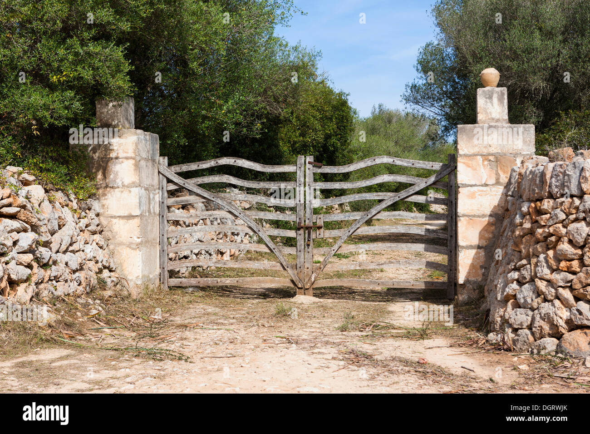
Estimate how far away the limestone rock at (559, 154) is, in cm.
568.8
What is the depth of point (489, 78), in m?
6.699
